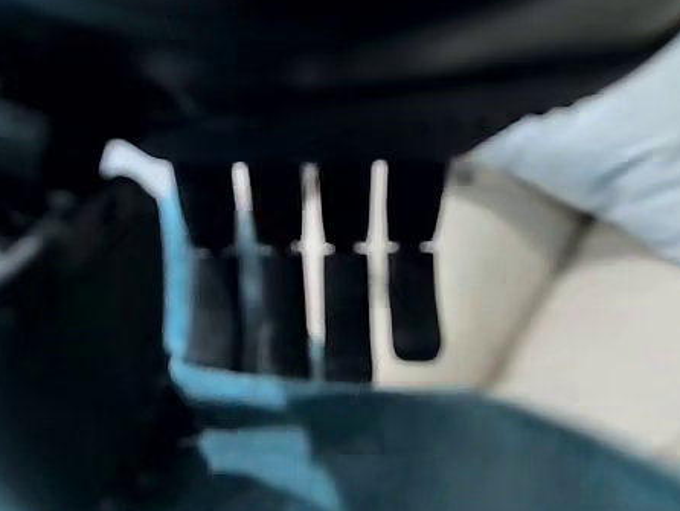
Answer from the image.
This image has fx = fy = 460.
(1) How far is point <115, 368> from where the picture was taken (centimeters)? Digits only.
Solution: 6.8
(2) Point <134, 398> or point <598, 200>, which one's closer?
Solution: point <134, 398>
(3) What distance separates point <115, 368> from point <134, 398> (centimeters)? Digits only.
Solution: 0.8
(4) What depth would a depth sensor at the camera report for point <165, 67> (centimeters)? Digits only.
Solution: 5.7
